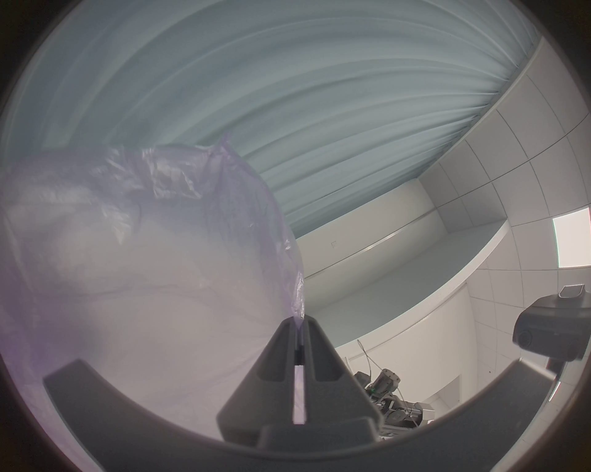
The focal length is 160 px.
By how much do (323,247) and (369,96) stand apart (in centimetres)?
191.8

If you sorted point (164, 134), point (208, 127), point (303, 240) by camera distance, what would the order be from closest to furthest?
point (164, 134)
point (208, 127)
point (303, 240)

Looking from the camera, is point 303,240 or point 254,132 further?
point 303,240

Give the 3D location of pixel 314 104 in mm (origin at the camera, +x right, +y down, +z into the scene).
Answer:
(62, -432, 427)

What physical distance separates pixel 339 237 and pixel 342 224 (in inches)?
7.90

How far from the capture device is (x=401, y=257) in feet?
6.83

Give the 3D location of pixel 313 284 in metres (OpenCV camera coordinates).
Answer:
(0.265, 0.690, 2.242)

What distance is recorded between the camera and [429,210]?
78.99 inches

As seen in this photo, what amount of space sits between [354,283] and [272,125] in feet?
7.25

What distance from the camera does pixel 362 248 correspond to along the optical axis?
7.114ft

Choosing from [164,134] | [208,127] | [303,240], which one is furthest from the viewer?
[303,240]

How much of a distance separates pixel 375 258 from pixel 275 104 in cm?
223.0

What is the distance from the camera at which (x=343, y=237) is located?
2.19 m

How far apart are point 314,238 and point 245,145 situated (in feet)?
6.05

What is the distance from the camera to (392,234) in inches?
82.97

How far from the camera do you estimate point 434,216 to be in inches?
77.91

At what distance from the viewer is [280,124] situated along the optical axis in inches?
17.67

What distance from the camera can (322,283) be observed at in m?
2.23

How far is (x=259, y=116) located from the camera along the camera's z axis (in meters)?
0.42

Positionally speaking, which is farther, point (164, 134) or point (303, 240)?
point (303, 240)

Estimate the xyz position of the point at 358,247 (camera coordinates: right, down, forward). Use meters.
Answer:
(0.899, 0.160, 2.175)

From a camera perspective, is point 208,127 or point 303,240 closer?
point 208,127

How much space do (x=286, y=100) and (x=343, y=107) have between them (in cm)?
20.4
